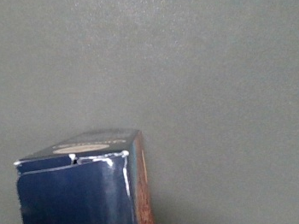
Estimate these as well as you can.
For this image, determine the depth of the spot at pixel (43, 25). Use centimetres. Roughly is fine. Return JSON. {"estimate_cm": 20}
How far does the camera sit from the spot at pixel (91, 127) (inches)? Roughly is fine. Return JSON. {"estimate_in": 8}
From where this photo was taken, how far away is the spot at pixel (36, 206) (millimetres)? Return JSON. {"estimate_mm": 111}
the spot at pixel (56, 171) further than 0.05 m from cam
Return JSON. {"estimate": true}
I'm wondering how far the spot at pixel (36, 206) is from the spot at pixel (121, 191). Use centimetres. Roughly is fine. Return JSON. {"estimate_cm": 3}
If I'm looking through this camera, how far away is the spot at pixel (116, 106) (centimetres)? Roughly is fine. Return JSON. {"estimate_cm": 20}
